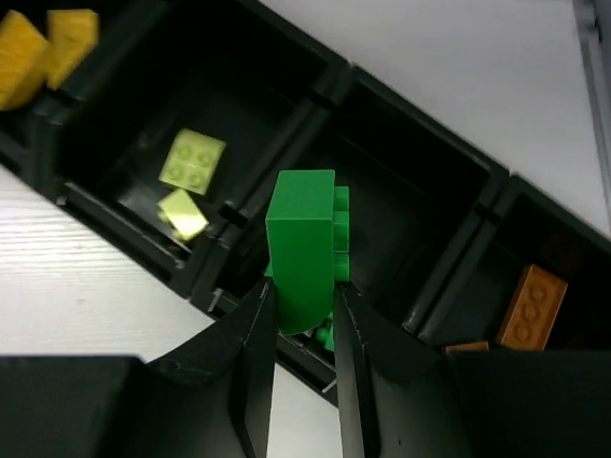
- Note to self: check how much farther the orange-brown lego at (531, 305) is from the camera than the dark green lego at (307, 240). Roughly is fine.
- 190 millimetres
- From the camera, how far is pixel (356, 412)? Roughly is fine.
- 78 millimetres
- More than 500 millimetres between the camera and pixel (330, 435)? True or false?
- false
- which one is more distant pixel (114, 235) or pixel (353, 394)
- pixel (114, 235)
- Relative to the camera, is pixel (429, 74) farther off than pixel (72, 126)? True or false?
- true
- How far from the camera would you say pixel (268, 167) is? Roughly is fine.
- 246 millimetres
